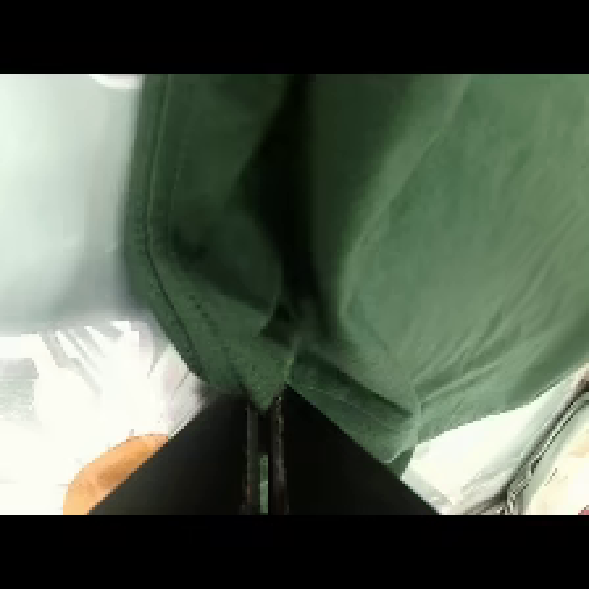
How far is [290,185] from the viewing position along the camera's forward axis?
17.0 cm

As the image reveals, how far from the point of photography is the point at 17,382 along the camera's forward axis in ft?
0.483

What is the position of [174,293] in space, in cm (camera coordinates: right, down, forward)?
(-2.4, -0.3, 15.2)

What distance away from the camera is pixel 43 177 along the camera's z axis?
0.122m

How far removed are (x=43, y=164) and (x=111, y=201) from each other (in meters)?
0.019

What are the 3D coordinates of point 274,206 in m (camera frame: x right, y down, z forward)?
(0.000, -0.026, 0.170)

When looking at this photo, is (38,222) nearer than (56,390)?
Yes

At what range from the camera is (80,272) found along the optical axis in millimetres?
142

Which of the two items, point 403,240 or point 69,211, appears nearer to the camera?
point 69,211

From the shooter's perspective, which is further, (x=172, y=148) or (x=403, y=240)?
(x=403, y=240)

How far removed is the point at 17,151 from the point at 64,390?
6.6 centimetres

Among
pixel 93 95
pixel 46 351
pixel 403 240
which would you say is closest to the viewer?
pixel 93 95

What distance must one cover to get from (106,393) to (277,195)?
0.070 metres

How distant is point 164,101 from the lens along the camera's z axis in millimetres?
130

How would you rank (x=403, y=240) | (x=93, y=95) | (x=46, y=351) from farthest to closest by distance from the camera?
(x=403, y=240) → (x=46, y=351) → (x=93, y=95)

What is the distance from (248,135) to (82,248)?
0.045 meters

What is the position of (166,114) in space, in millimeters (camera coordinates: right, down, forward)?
(-23, -40, 133)

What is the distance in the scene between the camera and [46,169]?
0.122 metres

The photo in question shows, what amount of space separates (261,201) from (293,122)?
2.1cm

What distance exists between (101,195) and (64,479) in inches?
3.46

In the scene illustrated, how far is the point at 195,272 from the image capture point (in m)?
0.154

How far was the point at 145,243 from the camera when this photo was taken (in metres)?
0.145

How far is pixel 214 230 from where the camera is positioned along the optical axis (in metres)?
0.154
